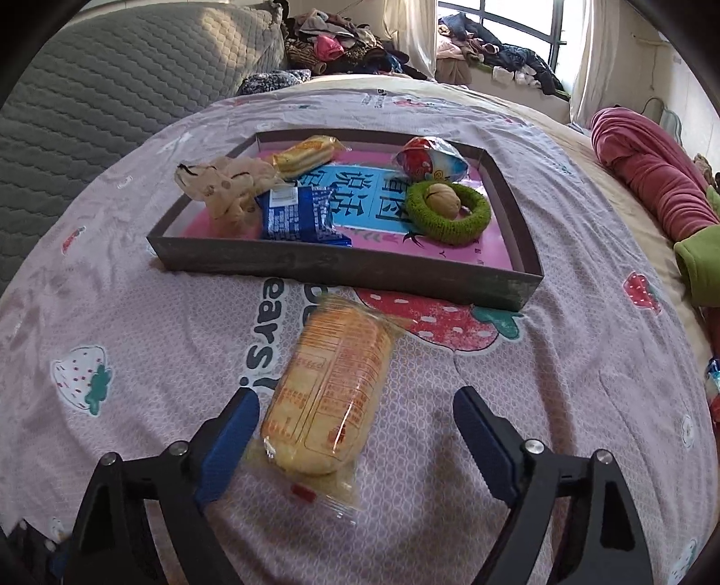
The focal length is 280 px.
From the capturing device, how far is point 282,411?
10.2 cm

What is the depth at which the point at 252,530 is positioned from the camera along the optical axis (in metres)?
0.085

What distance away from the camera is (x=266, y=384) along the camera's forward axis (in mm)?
137

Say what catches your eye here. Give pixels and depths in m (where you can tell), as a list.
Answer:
- beige spotted cloth (229, 189): 0.183 m
- red-and-blue snack bag (431, 160): 0.224 m
- green ring (452, 229)
- blue packet (299, 216): 0.186 m
- shallow grey box tray (341, 266): 0.170 m
- biscuit pack (306, 152): 0.256 m

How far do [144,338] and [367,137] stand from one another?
32.2 centimetres

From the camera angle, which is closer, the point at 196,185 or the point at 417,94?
the point at 196,185

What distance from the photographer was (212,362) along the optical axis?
0.144 meters

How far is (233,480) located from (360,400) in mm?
72

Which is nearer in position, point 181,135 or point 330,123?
point 330,123

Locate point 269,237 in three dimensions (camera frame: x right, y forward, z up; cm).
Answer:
(-6.2, 18.1, 5.4)

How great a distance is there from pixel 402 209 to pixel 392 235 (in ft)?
0.136

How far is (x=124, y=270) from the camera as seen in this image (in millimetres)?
189

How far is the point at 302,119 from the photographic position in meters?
0.385

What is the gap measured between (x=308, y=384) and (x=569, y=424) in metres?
0.140

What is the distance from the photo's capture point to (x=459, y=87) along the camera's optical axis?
0.982m

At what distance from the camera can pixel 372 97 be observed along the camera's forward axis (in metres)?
0.520

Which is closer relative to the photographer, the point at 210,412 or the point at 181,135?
the point at 210,412

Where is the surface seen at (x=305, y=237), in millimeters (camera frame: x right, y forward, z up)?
(-36, 185, 53)
